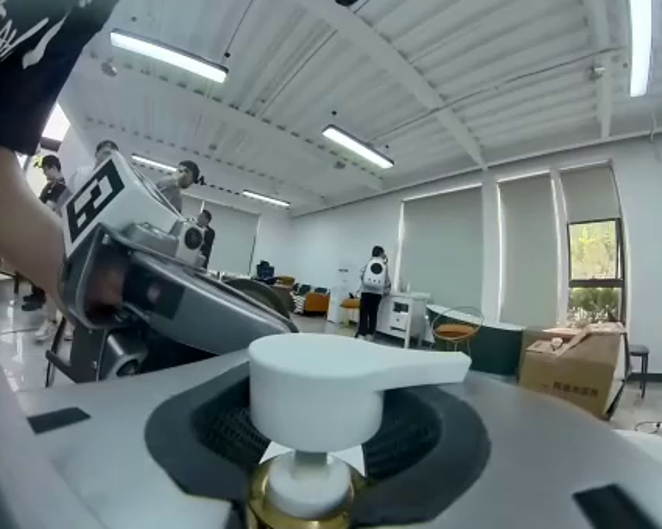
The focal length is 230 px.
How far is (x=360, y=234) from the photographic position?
5.089 metres

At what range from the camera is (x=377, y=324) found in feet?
13.125

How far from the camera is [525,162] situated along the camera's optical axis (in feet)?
9.082

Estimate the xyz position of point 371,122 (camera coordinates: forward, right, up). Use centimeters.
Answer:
(290.7, 58.2, 197.0)

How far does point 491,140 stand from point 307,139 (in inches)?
112.25

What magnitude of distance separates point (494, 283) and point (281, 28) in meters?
4.014

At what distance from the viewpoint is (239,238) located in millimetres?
5694

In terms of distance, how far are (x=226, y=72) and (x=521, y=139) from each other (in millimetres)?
3846

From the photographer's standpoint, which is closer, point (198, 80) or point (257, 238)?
point (198, 80)

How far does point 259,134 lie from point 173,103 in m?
1.454

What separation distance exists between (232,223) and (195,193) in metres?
1.209

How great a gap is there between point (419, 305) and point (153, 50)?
473.0 cm

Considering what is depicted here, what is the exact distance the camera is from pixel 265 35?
5.291 ft

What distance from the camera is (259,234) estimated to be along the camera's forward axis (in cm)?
587.6

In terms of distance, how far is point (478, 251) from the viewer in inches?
131.06

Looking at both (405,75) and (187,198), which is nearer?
(405,75)

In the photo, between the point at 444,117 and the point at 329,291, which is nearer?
the point at 444,117

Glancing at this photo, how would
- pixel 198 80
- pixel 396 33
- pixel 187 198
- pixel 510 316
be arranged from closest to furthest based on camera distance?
pixel 396 33 → pixel 198 80 → pixel 510 316 → pixel 187 198

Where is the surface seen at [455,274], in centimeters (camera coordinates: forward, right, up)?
(359.3, 201.2, -19.0)

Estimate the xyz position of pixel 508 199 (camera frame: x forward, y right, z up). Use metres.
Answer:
(2.999, 2.682, 0.912)

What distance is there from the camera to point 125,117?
289.1 cm

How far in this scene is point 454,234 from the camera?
3.680 m

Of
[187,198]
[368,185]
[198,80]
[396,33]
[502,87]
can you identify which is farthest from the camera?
[187,198]
